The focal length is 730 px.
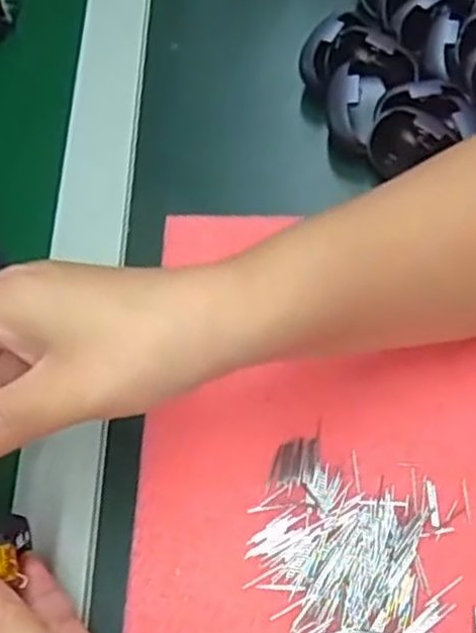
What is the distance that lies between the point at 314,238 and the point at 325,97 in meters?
0.201

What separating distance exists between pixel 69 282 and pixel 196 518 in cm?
12.9

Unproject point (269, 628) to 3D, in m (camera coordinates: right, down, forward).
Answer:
(0.013, 0.138, 0.307)

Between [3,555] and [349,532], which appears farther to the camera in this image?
[349,532]

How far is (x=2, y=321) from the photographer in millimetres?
272

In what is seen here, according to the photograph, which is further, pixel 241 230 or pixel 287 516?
pixel 241 230

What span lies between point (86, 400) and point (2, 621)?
86 millimetres

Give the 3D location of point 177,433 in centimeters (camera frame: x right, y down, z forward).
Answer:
(-3.0, 6.0, 36.7)

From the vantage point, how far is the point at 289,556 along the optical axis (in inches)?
12.67

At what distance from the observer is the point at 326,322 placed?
0.286m

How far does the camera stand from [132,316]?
270 mm

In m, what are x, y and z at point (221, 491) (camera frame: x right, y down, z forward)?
(-0.008, 0.084, 0.344)

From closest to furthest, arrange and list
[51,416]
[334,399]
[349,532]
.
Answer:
[51,416] → [349,532] → [334,399]

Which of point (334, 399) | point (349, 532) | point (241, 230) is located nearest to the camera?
point (349, 532)

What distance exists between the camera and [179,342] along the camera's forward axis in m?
0.274

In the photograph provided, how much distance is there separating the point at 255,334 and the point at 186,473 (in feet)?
0.349

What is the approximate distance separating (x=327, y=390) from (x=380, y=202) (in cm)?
10.2

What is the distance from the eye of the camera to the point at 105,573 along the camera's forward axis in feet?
1.139

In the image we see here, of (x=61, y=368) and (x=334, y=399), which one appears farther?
(x=334, y=399)

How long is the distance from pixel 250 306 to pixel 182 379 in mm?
37

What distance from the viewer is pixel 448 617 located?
0.974ft

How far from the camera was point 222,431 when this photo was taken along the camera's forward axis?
1.195 ft

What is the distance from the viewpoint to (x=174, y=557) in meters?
0.329
